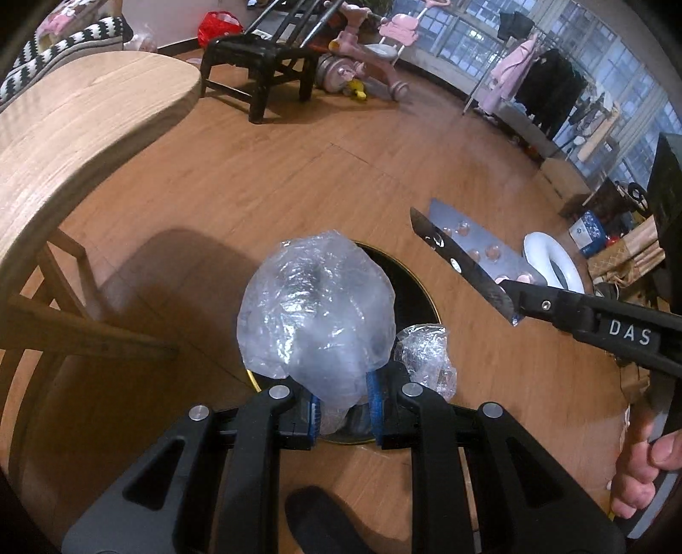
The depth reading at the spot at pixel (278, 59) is 65.0 cm.
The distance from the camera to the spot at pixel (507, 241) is 97.7 cm.
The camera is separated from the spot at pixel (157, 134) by 10.3 cm.
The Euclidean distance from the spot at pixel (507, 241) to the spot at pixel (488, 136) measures 145.5 cm.
